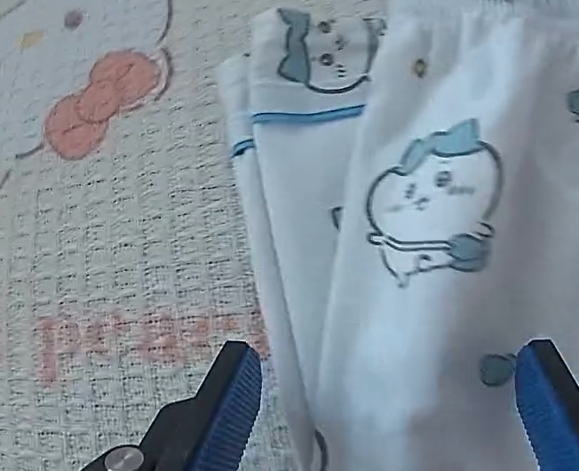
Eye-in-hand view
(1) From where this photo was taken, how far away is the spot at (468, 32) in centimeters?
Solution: Around 14.5 cm.
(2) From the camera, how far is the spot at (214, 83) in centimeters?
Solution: That's 20.1 cm.
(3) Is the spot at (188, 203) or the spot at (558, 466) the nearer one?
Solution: That would be the spot at (558, 466).
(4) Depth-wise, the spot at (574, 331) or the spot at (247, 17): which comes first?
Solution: I'd say the spot at (574, 331).
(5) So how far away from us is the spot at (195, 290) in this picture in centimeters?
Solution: Looks like 17.4 cm.
